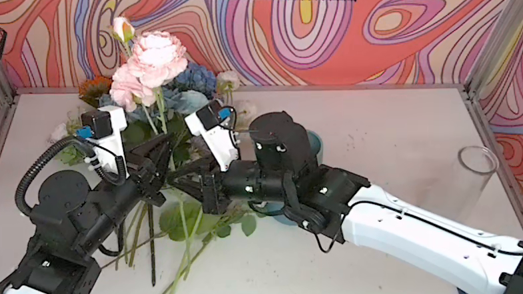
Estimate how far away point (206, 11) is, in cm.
112.6
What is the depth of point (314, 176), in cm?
63.5
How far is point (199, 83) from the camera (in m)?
1.17
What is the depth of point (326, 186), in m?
0.60
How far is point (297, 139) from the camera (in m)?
0.59
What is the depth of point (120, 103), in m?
0.70
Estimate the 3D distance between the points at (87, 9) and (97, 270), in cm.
70.0
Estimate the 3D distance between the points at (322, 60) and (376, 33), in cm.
14.3
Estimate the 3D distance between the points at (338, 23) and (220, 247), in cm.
59.3
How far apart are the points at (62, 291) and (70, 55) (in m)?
0.77
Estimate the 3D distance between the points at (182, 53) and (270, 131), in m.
0.15
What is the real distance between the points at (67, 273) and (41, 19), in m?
0.74
